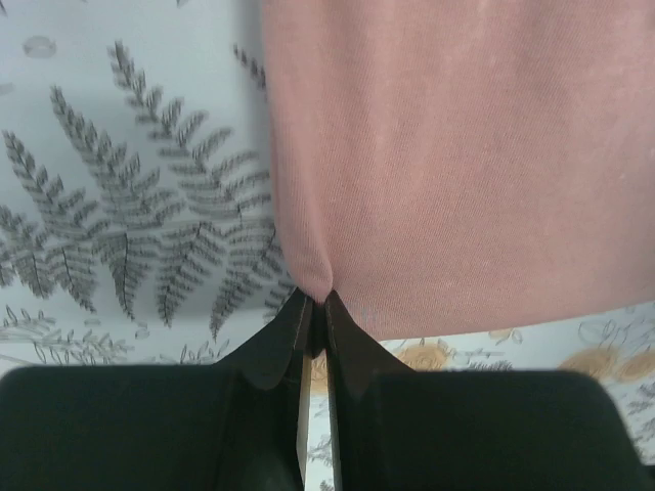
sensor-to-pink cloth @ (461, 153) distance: 5 inches.
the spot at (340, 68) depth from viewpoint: 4 inches.
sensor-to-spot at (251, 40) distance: 4 inches.
